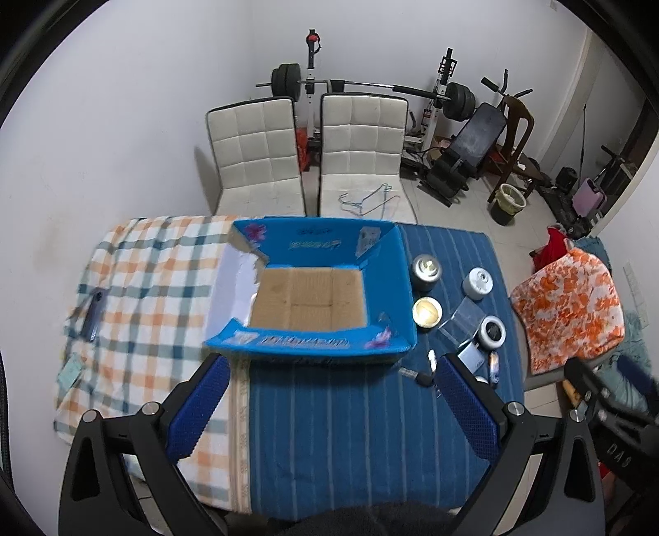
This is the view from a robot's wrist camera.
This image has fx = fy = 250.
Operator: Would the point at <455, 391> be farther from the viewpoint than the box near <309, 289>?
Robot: nope
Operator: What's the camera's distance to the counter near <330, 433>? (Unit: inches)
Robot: 15.2 inches
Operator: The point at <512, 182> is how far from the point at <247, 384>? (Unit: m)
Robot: 2.816 metres
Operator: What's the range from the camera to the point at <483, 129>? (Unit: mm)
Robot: 1380 millimetres
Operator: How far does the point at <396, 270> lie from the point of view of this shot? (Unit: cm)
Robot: 44.1 centimetres
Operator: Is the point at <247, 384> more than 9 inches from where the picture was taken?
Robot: yep
